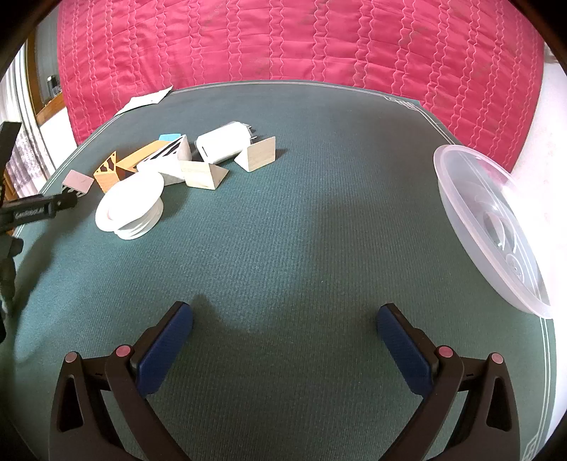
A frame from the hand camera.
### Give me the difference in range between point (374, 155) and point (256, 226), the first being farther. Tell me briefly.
Something like 63 mm.

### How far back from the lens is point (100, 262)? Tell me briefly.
127 mm from the camera.

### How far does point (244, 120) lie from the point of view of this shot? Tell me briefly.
Depth: 261 mm.

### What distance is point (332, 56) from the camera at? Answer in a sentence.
It's about 362 mm away.

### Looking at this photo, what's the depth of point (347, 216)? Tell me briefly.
Somewhere near 156 mm.

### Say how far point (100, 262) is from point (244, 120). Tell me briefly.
Just about 243 mm.

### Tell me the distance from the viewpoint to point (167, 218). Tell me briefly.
About 153 mm from the camera.

